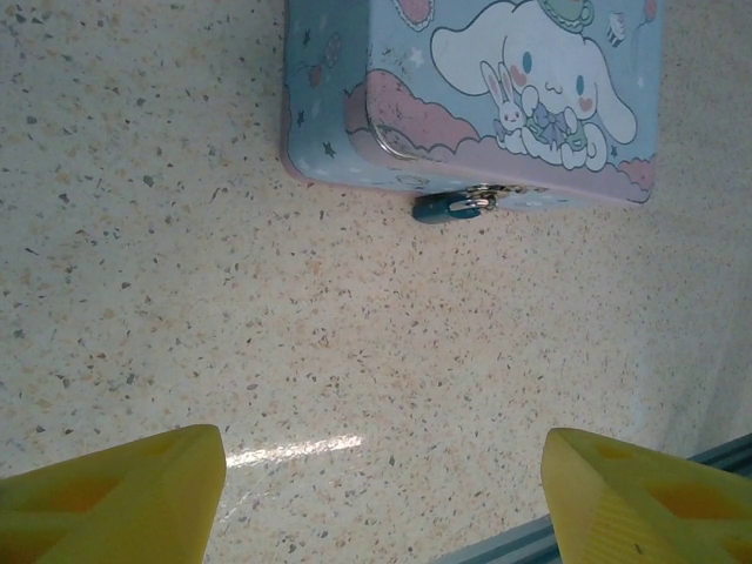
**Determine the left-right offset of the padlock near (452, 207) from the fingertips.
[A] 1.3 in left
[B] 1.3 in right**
[B] 1.3 in right

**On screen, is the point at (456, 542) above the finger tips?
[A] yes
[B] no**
[B] no

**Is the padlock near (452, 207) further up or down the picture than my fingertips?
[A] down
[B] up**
[B] up

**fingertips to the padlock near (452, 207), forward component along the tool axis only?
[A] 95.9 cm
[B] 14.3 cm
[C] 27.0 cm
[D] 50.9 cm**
[B] 14.3 cm

